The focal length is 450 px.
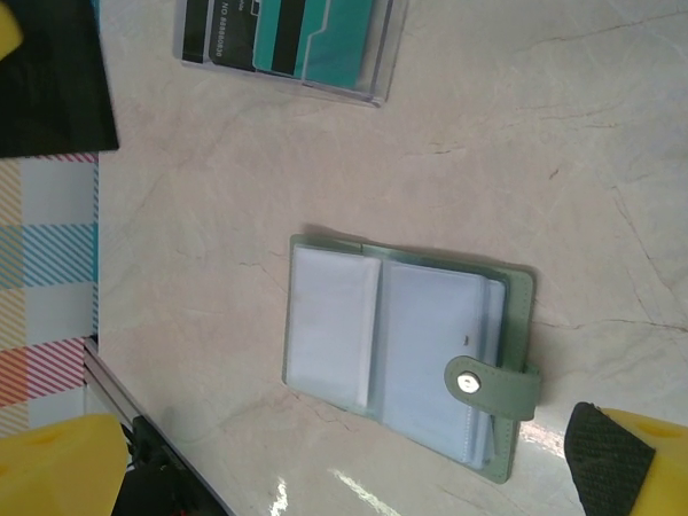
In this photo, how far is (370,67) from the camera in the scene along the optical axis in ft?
0.827

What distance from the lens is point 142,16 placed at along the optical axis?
1.503ft

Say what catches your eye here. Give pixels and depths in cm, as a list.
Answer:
- tabletop [576, 161]: 18.4 cm
- card holder [404, 356]: 24.1 cm

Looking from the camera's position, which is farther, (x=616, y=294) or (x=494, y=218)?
(x=494, y=218)

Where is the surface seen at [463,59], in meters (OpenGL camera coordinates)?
(0.057, 0.095, -0.216)

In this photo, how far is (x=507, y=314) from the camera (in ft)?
0.675

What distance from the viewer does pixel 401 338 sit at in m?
0.242

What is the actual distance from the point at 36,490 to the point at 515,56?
0.218 m

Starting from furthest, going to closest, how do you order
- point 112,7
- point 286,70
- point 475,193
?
point 112,7 > point 286,70 > point 475,193

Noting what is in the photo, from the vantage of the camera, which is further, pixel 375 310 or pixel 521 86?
pixel 375 310

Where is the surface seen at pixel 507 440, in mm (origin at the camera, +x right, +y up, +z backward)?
(77, -86, -209)

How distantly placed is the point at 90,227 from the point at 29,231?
7.5cm

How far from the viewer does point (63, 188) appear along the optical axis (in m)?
0.611

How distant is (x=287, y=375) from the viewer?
0.307m

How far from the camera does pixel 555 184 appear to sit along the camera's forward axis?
191 mm

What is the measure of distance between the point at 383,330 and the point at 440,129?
0.365 ft

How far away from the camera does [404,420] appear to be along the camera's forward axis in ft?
0.800

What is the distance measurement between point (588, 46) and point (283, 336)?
251mm
